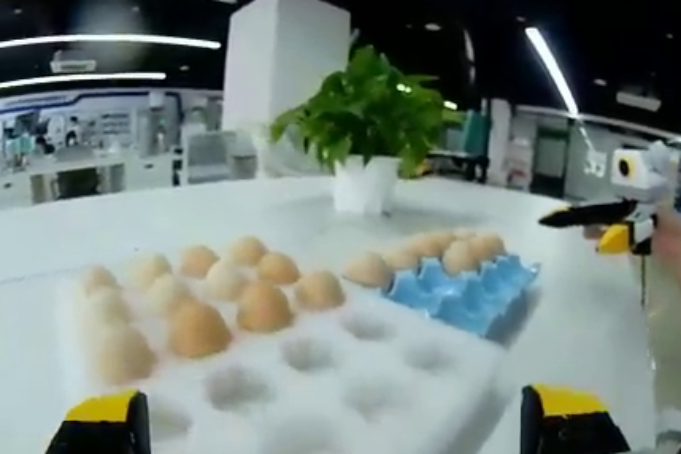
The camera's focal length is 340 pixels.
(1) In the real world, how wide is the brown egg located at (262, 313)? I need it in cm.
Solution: The brown egg located at (262, 313) is roughly 3.5 cm across.
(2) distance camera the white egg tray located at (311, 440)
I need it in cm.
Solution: The z-distance from the camera to the white egg tray located at (311, 440) is 13.2 cm.
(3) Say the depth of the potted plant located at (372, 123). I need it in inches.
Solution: From where the picture was taken, the potted plant located at (372, 123) is about 23.6 in away.
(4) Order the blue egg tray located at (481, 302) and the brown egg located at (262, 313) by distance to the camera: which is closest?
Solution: Checking the blue egg tray located at (481, 302) against the brown egg located at (262, 313), the one with less depth is the brown egg.
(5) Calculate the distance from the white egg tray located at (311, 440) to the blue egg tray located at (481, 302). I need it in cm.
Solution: The Euclidean distance from the white egg tray located at (311, 440) to the blue egg tray located at (481, 302) measures 21.4 cm.
